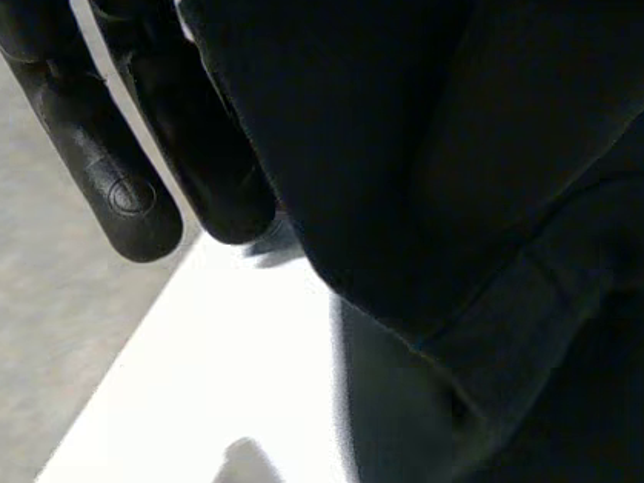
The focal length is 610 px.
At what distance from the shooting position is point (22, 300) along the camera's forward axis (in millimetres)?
551

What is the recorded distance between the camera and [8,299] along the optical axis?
54.6 centimetres

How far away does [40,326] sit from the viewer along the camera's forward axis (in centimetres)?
55.8

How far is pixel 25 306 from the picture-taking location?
0.552 meters

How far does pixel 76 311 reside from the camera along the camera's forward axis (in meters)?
0.575

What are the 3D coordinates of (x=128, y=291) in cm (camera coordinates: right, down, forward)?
(-19.4, 5.0, 60.0)

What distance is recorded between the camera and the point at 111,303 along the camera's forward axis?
0.591m

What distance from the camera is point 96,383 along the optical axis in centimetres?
57.9

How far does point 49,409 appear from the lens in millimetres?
559

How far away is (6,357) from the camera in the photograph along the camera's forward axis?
54.1 cm
